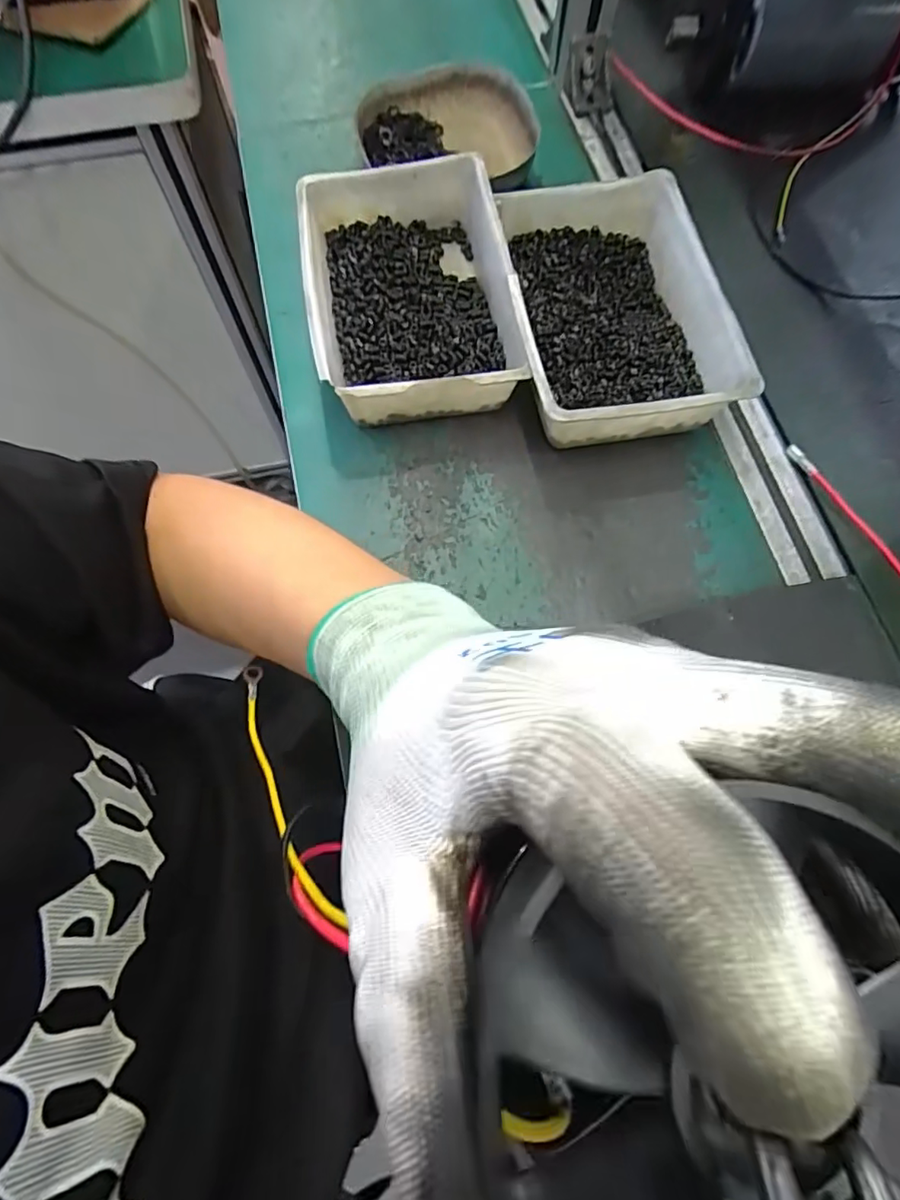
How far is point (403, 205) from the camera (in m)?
0.367
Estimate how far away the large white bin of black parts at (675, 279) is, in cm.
38.0
